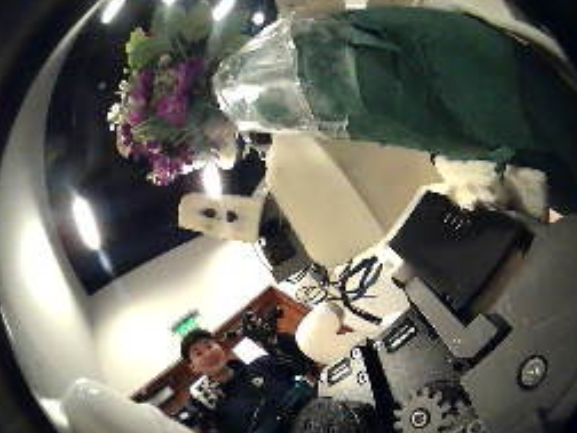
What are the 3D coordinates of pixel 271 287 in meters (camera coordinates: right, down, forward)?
(-0.205, 0.785, 1.835)

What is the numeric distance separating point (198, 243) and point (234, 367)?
7.121 ft

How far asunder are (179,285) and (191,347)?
59.14 inches

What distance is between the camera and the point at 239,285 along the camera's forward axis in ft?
5.97

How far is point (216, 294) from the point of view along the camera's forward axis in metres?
1.70

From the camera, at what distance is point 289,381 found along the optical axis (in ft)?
1.90

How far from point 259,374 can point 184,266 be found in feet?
6.33

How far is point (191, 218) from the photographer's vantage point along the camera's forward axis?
11.2 centimetres

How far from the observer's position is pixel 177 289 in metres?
1.76

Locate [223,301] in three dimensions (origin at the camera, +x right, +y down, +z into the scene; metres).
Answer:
(-0.701, 0.860, 1.631)

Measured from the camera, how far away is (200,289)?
175.5 cm

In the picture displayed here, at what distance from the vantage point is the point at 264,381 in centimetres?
57.1

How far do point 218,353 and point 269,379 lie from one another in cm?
25.9

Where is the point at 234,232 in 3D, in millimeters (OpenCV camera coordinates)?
(-35, 10, 109)

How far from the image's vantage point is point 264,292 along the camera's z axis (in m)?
1.75

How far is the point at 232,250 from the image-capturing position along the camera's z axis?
232.5 cm
